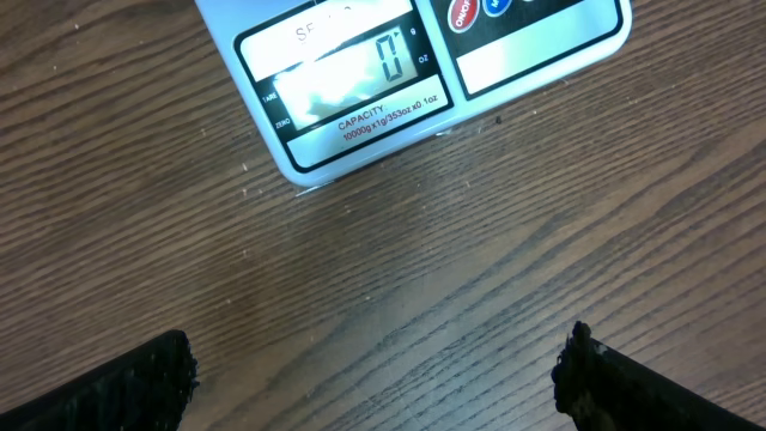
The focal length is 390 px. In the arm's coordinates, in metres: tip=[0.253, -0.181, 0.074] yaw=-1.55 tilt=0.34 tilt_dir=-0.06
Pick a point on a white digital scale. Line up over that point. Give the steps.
White digital scale: pixel (363, 72)
Where the gripper would land: (376, 269)
Error right in the image ≈ -0.006 m
Error up in the image ≈ 0.081 m
Image right, in the arm's axes = (cos(yaw), sin(yaw)) = (cos(-1.55), sin(-1.55)) = (0.021, -1.000)
Image up, in the arm's axes = (-sin(yaw), cos(yaw)) = (1.000, 0.021)
Move = error right × image right + error up × image up = -0.006 × (0.021, -1.000) + 0.081 × (1.000, 0.021) = (0.081, 0.008) m
New position = tip + move = (0.253, -0.181) + (0.081, 0.008) = (0.334, -0.173) m
Distance to move = √(0.081² + 0.008²) = 0.081 m
Lined up before the move (within 0.02 m)? 0.081 ≥ 0.02, so no
